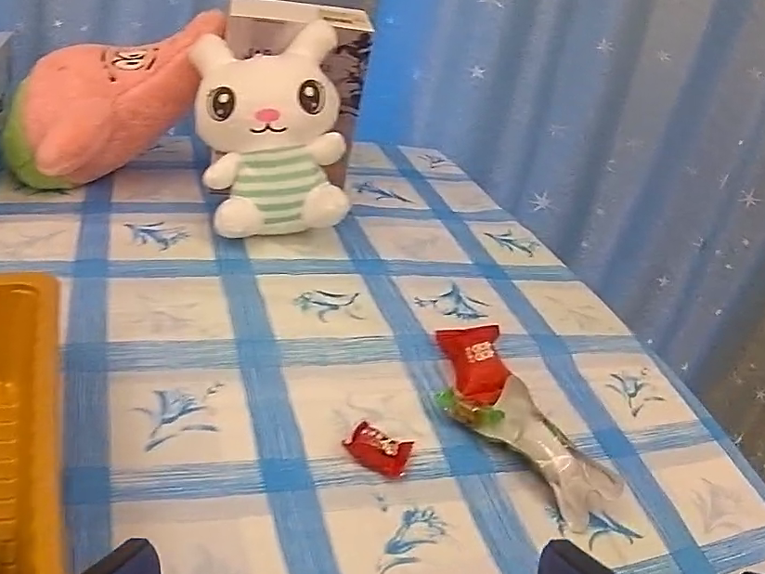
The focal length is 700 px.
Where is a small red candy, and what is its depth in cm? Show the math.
Position in the image: (378, 446)
Edge pixels: (347, 436), (408, 463)
Size in pixels = √((408 − 347)² + (463 − 436)²) = 67 px
Physical size ≈ 4.0 cm
Depth = focal length × physical size / size in pixels = 700 × 4.0 / 67 = 41.8 cm
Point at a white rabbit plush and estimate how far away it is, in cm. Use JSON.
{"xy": [270, 136], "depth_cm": 55.4}
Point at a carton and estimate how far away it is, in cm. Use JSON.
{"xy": [355, 67], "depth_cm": 60.6}
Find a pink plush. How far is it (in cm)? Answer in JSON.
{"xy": [99, 104], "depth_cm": 56.6}
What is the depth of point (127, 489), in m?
0.37
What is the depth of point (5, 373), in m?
0.41
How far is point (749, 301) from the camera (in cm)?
109.6
